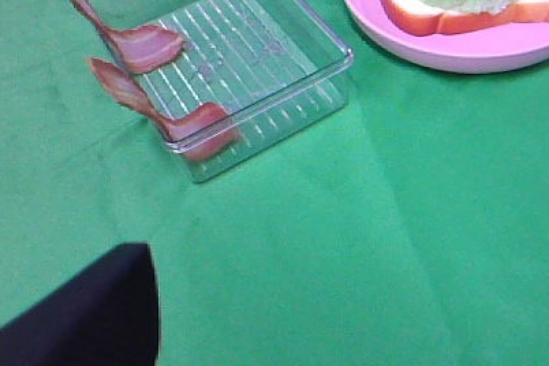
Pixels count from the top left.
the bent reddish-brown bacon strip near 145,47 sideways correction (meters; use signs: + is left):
0.163
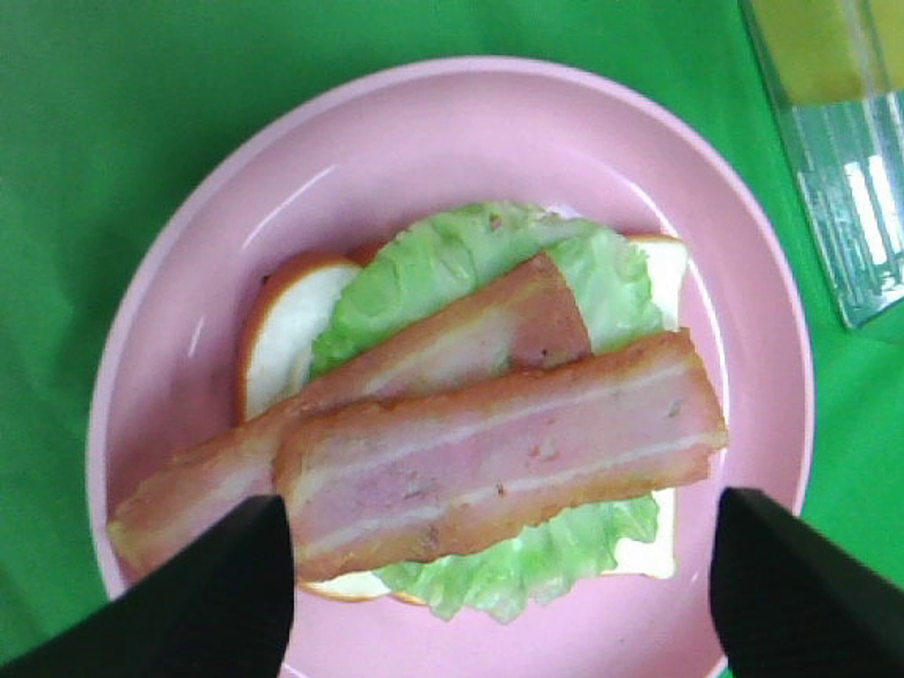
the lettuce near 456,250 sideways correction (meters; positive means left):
0.010
